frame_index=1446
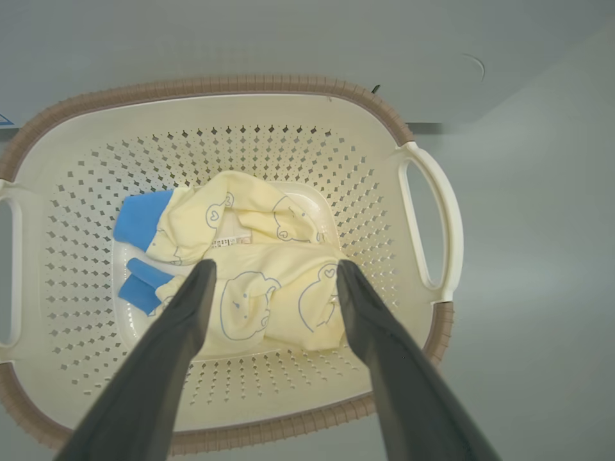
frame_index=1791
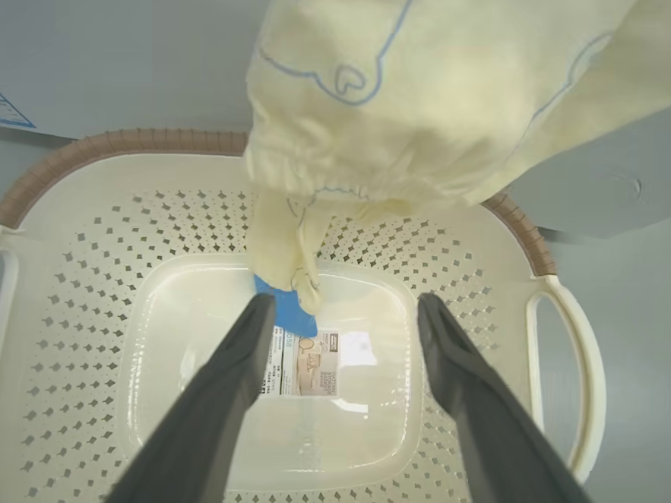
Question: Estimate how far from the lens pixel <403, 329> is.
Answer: approximately 13.1 inches

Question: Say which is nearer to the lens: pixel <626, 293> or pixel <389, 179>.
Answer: pixel <389, 179>

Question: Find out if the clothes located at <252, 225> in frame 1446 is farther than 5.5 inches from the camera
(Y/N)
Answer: Y

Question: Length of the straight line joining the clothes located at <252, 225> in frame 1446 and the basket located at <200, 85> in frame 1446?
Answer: approximately 6.2 inches

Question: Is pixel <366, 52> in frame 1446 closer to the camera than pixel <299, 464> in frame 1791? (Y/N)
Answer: Y

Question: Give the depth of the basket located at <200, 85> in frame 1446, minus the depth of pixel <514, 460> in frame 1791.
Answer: 6.2 inches

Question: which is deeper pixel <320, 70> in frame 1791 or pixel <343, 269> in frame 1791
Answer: pixel <343, 269> in frame 1791

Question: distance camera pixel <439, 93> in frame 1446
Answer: approximately 12.6 inches

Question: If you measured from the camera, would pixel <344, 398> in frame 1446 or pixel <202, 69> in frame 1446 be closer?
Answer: pixel <344, 398> in frame 1446

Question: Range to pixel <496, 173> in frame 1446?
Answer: approximately 17.2 inches

